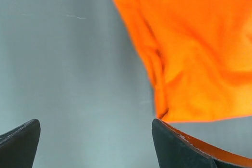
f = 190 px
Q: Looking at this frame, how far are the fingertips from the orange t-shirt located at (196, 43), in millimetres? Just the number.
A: 145
